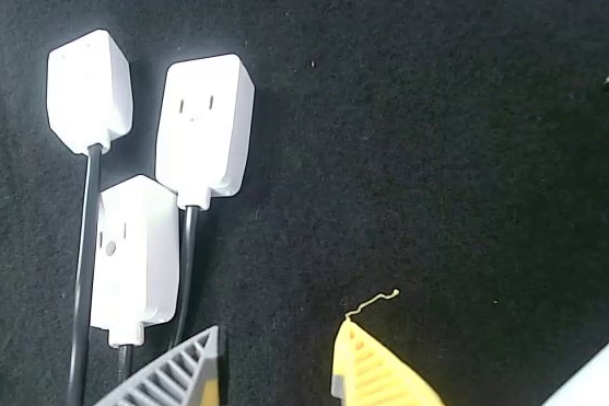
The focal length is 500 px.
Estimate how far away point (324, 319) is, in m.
0.158
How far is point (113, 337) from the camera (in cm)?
16.0
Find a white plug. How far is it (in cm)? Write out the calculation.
Pixel: (209, 92)
Opposite edges: (195, 205), (212, 57)
Apparent size = sqrt((212 - 195)^2 + (205 - 57)^2) = 149 px
True size: about 5.4 cm
Distance from the camera = focal length * true size / apparent size = 500 * 5.4 / 149 = 18.1 cm
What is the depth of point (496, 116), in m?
0.161
